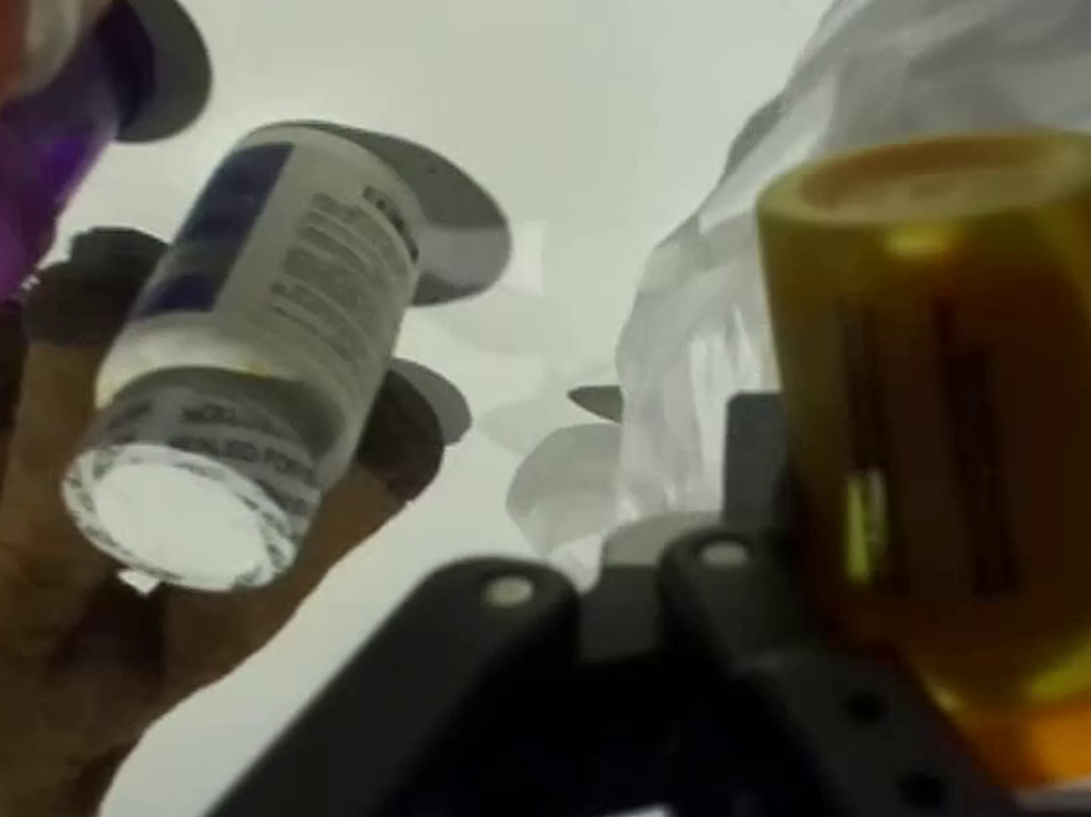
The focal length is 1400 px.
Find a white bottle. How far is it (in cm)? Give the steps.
Location: (253, 351)
Opposite edges: (147, 573), (359, 148)
Size in the image = sqrt((359 - 147)^2 + (573 - 148)^2) = 475 px
True size ≈ 9.0 cm
Distance from the camera = focal length * true size / size in the image = 1400 * 9.0 / 475 = 26.5 cm
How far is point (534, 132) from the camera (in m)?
0.283
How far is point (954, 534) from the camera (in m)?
0.132
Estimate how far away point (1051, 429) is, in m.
0.132
